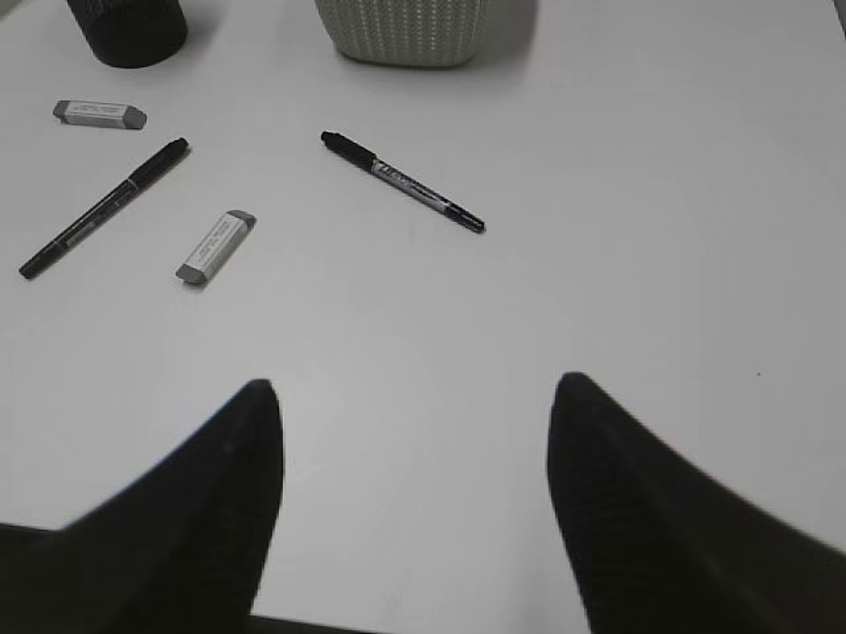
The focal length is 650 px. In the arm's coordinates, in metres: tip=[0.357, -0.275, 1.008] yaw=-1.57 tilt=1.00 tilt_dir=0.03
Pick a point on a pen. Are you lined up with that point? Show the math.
Pen: at (336, 141)
Going straight down, the gripper lands at: (437, 601)
Gap right in the picture ≈ -0.062 m
Gap up in the picture ≈ 0.295 m
Picture right, in the arm's axes = (cos(yaw), sin(yaw)) = (cos(-1.57), sin(-1.57)) = (0.001, -1.000)
Picture up, in the arm's axes = (-sin(yaw), cos(yaw)) = (1.000, 0.001)
Move = gap right × picture right + gap up × picture up = -0.062 × (0.001, -1.000) + 0.295 × (1.000, 0.001) = (0.295, 0.062) m
New position = tip + move = (0.357, -0.275) + (0.295, 0.062) = (0.652, -0.213) m
Length of the move = √(0.295² + 0.062²) = 0.301 m
Lined up (within 0.02 m)? 0.301 ≥ 0.02, so no
